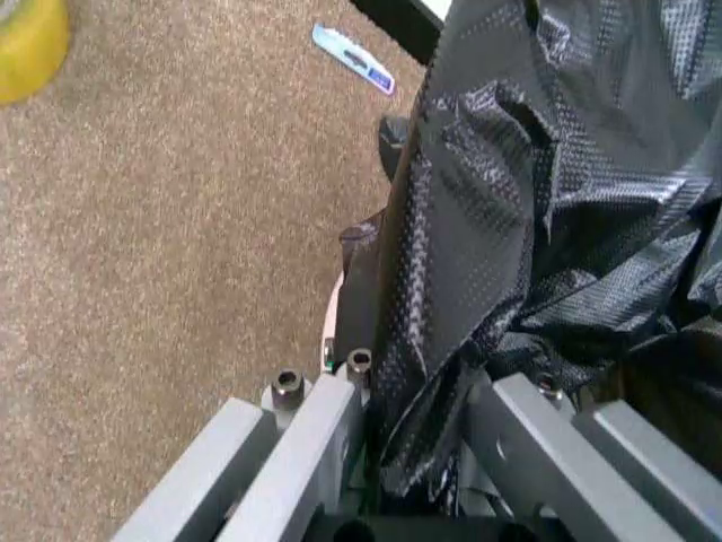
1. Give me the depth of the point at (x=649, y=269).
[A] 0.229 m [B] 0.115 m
[B]
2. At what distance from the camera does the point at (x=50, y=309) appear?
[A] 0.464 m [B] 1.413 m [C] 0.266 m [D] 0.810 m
[C]
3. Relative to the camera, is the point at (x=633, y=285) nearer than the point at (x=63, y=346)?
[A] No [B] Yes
[B]
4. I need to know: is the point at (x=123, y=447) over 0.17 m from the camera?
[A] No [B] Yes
[B]
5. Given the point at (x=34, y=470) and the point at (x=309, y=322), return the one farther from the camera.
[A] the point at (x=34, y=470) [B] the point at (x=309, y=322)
[B]
